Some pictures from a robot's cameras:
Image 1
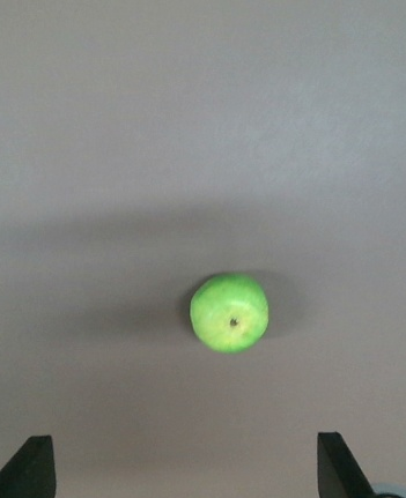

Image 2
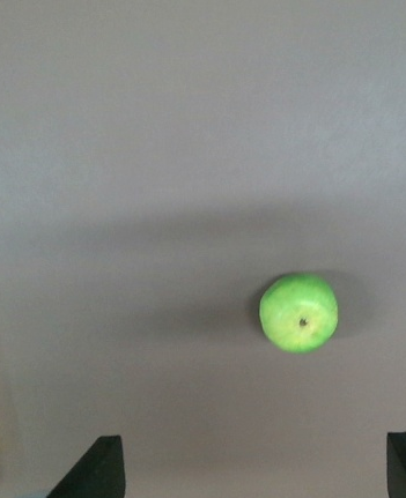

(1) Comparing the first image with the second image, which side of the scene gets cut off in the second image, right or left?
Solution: right
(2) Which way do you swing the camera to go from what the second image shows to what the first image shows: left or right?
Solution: right
